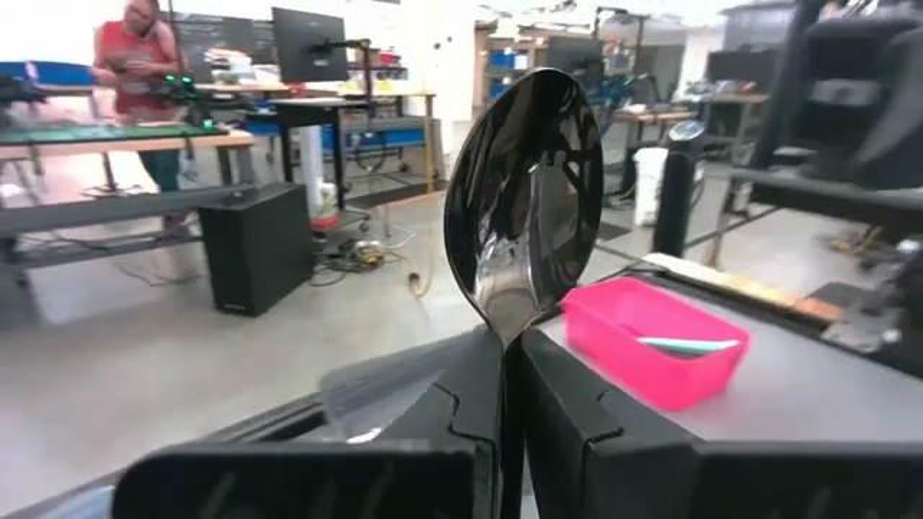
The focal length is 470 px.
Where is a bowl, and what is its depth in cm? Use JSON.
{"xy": [656, 353], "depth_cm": 47.1}
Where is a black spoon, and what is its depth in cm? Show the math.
Position in the image: (522, 188)
Edge pixels: (483, 319), (570, 76)
Size in the image = sqrt((570 - 483)**2 + (319 - 76)**2) = 258 px
Real size ~ 5.4 cm
Distance from the camera = focal length * real size / size in the image = 470 * 5.4 / 258 = 9.8 cm
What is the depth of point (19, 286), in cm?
268.2
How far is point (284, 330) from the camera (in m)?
2.269
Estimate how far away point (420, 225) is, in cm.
383.5
